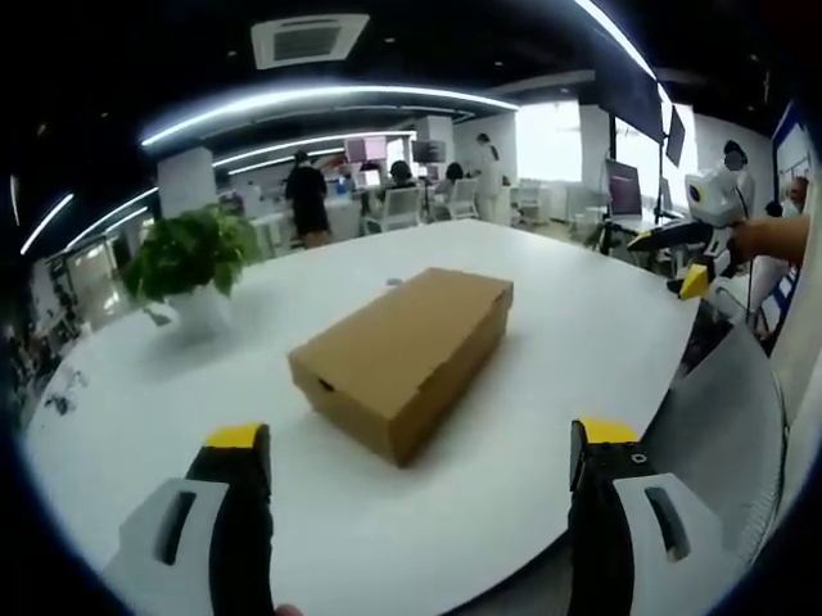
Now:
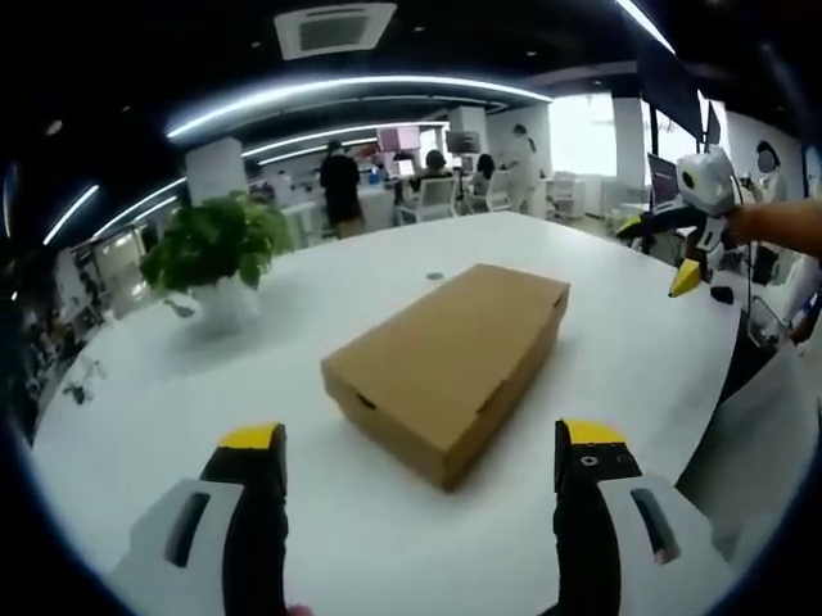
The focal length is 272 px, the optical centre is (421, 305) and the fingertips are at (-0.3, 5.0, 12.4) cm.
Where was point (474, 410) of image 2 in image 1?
[416, 385]
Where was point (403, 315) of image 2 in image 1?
[360, 313]
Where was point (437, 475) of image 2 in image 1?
[387, 447]
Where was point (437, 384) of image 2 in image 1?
[385, 367]
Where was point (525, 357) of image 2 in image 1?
[465, 344]
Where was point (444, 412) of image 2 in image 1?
[390, 388]
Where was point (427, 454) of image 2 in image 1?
[377, 426]
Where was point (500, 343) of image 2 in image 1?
[442, 332]
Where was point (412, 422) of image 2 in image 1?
[364, 397]
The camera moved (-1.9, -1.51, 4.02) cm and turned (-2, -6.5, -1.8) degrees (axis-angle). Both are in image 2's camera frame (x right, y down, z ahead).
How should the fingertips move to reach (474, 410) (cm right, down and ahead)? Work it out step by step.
Match in image 1: (416, 385)
Lens distortion: too large to triangulate
Depth: about 18.6 cm
Right of the camera: about 3.9 cm
Down from the camera: about 7.6 cm
From the fingertips = (right, down, depth) - fingertips = (3.9, 7.6, 18.6) - (-0.3, 5.0, 12.4) = (4.2, 2.6, 6.2) cm
Between the fingers? no
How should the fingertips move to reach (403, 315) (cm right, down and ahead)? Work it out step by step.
Match in image 1: (360, 313)
Lens distortion: small
With the camera's turn undone = (360, 313) rotated by (2, 6.5, 1.8) degrees = (392, 302)
Parallax in y = 302 - 315 = -13 px
Pixels from centre = 302 - 305 = -3 px
Depth = (focal length * move down - pixels from centre * move ahead) / parallax = (272 * (-1.51) - (-3) * 4.02) / (-13) = (-410.72 - (-12.06)) / (-13) = -398.66 / (-13) = 30.7 cm
Right of the camera = (x - centre x) * depth / focal length = (403 - 421) * 30.7 / 272 = -2.0 cm
Down from the camera = (y - centre y) * depth / focal length = (315 - 305) * 30.7 / 272 = 1.1 cm
From the fingertips = (right, down, depth) - fingertips = (-2.0, 1.1, 30.7) - (-0.3, 5.0, 12.4) = (-1.7, -3.9, 18.3) cm
Between the fingers? no
